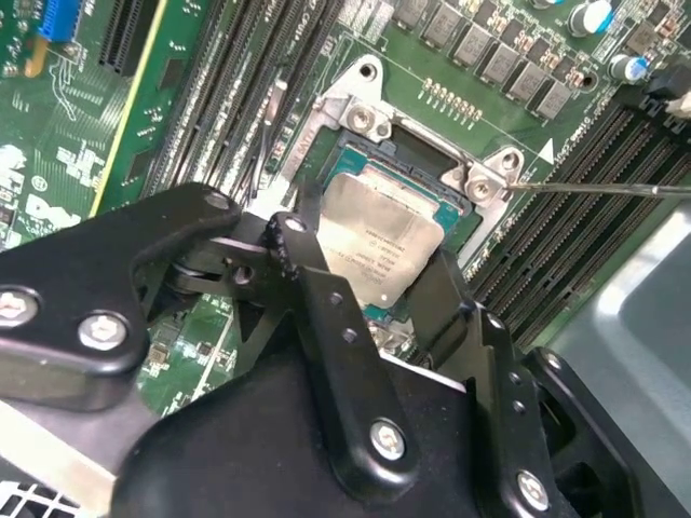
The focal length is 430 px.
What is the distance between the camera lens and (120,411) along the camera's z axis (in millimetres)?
62

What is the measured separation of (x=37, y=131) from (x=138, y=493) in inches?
5.57

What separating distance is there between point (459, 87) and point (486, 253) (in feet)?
0.197

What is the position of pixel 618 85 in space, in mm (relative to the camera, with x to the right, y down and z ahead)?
(88, -54, 135)

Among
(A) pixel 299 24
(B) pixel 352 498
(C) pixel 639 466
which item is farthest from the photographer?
(A) pixel 299 24

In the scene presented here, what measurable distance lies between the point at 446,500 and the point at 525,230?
4.46 inches

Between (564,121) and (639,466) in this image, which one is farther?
(564,121)

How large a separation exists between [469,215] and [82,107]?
0.136 metres

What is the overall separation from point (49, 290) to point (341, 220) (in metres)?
0.093

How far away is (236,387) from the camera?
0.068m

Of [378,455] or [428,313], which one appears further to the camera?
[428,313]

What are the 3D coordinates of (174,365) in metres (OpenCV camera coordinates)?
(-0.074, 0.048, 0.186)

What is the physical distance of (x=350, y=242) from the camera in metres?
0.147

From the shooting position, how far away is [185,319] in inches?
6.93

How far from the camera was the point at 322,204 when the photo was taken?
14.2 cm

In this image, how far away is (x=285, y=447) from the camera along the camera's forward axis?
62 mm

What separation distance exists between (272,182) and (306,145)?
18 mm

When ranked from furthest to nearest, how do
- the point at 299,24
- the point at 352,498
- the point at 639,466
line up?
the point at 299,24 → the point at 639,466 → the point at 352,498

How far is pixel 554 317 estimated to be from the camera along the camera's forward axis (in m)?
0.172

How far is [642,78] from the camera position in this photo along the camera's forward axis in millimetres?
130

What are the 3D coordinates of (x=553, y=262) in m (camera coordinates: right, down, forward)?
(0.079, 0.003, 0.161)

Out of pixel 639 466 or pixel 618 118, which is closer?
pixel 639 466

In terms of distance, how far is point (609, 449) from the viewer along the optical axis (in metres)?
0.093
